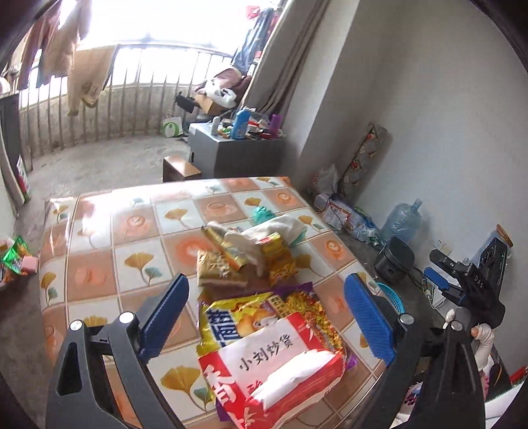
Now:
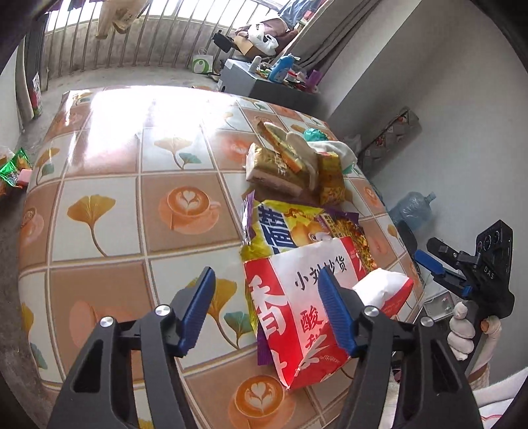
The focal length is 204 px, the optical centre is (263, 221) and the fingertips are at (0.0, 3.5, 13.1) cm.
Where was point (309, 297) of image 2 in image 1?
[254, 374]
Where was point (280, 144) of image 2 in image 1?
[221, 245]
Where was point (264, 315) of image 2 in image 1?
[218, 391]
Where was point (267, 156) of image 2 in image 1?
[210, 263]
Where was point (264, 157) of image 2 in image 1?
[207, 264]
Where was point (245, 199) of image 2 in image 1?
[198, 304]
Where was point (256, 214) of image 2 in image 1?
[205, 318]
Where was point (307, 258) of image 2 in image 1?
[249, 345]
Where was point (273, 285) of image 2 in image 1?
[222, 370]
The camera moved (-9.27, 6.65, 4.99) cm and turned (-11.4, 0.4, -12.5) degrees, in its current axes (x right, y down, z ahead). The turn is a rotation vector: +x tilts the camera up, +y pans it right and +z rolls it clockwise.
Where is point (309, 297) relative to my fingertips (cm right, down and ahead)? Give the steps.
Same point in image 1: (254, 374)
Lens distortion: too large to triangulate
Depth by eye ≈ 18.0 cm
Right of the camera ≈ 4.4 cm
Down from the camera ≈ 7.1 cm
Offset = (right, down, depth) - fingertips = (4.4, 7.1, 18.0) - (0.0, 3.5, 13.1) = (4.4, 3.6, 4.9) cm
Between the fingers? no
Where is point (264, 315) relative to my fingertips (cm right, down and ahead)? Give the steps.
Same point in image 1: (218, 391)
Lens distortion: too large to triangulate
Depth by eye ≈ 15.6 cm
Right of the camera ≈ 0.0 cm
Down from the camera ≈ 7.8 cm
Offset = (right, down, depth) - fingertips = (0.0, 7.8, 15.6) - (0.0, 3.5, 13.1) = (0.0, 4.3, 2.5) cm
Between the fingers? no
